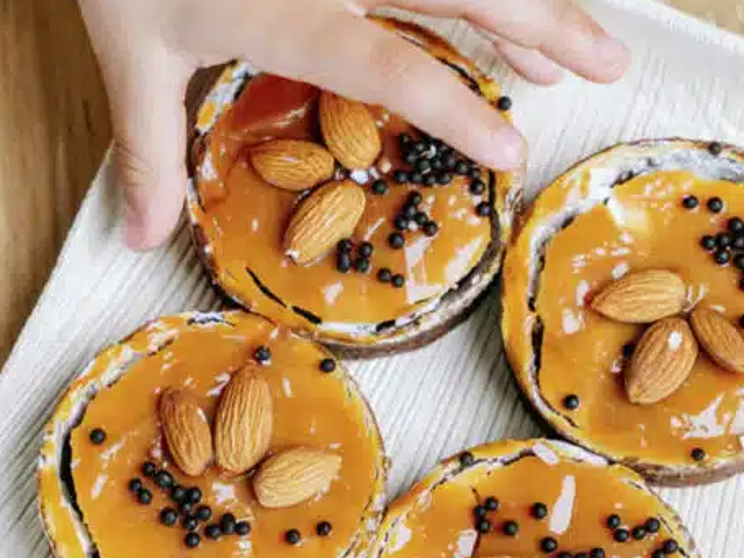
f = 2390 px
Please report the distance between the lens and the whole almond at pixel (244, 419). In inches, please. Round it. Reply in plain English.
From the viewpoint of this photo, the whole almond at pixel (244, 419) is 20 inches away.
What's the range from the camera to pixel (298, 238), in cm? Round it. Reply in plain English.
The z-distance from the camera to pixel (298, 238) is 53 centimeters.
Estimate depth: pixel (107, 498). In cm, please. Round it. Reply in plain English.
From where the picture was taken, pixel (107, 498) is about 52 centimeters away.
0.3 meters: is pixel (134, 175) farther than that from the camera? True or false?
true
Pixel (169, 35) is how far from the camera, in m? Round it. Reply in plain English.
Along the camera's viewing axis, pixel (169, 35) is 0.53 meters out.
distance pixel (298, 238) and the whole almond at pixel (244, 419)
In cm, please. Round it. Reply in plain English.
The straight-line distance between pixel (298, 238) and the whole almond at pixel (244, 419) is 4 centimeters.
